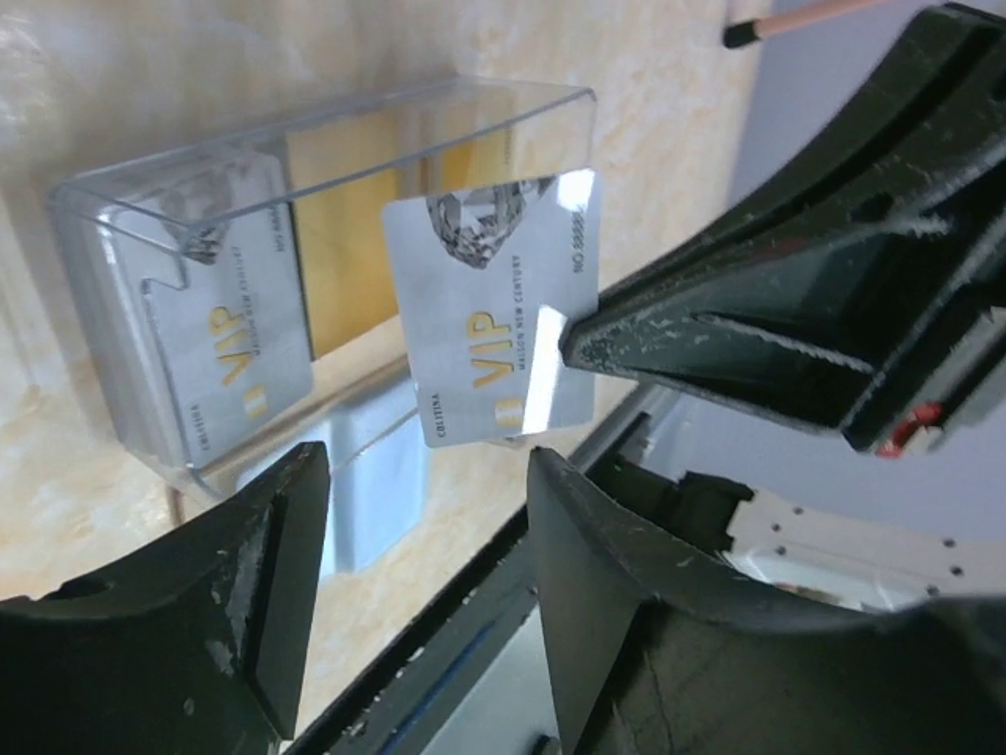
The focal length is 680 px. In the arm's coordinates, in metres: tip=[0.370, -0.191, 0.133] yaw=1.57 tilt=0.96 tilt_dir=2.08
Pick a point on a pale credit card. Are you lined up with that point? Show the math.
Pale credit card: pixel (492, 247)
Going straight down, the gripper lands at: (185, 358)
Gap right in the picture ≈ 0.044 m
Gap up in the picture ≈ 0.037 m
Picture right, in the arm's axes = (cos(yaw), sin(yaw)) = (cos(1.57), sin(1.57)) = (0.001, 1.000)
Picture up, in the arm's axes = (-sin(yaw), cos(yaw)) = (-1.000, 0.001)
Move = gap right × picture right + gap up × picture up = 0.044 × (0.001, 1.000) + 0.037 × (-1.000, 0.001) = (-0.037, 0.044) m
Goal = tip + move = (0.370, -0.191) + (-0.037, 0.044) = (0.333, -0.147) m
Length of the move = √((-0.037)² + 0.044²) = 0.057 m
Lined up (within 0.02 m)? 0.057 ≥ 0.02, so no
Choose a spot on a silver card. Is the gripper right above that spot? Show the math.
Silver card: pixel (214, 274)
Going straight down, the gripper lands at: (185, 358)
Gap right in the picture ≈ 0.013 m
Gap up in the picture ≈ 0.023 m
Picture right, in the arm's axes = (cos(yaw), sin(yaw)) = (cos(1.57), sin(1.57)) = (0.001, 1.000)
Picture up, in the arm's axes = (-sin(yaw), cos(yaw)) = (-1.000, 0.001)
Move = gap right × picture right + gap up × picture up = 0.013 × (0.001, 1.000) + 0.023 × (-1.000, 0.001) = (-0.023, 0.013) m
Goal = tip + move = (0.370, -0.191) + (-0.023, 0.013) = (0.347, -0.178) m
Length of the move = √((-0.023)² + 0.013²) = 0.026 m
Lined up (within 0.02 m)? 0.026 ≥ 0.02, so no
